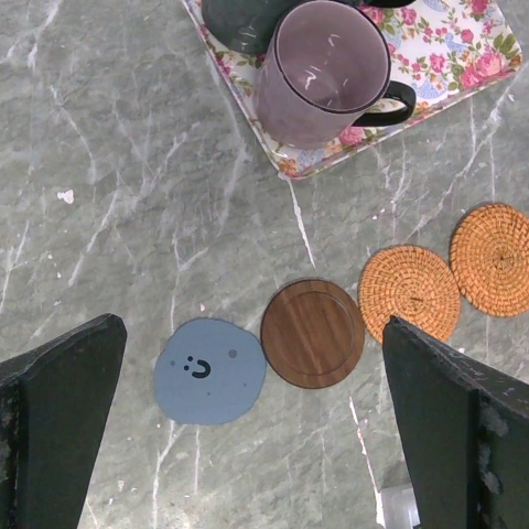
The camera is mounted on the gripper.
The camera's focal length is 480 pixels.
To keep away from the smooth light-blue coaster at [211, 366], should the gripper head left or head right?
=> right
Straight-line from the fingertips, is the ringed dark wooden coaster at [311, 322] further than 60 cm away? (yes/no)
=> No
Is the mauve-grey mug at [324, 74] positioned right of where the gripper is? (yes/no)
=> Yes
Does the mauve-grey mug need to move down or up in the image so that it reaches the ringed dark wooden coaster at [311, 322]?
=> down
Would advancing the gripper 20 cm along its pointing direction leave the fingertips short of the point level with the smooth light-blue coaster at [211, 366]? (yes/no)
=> No
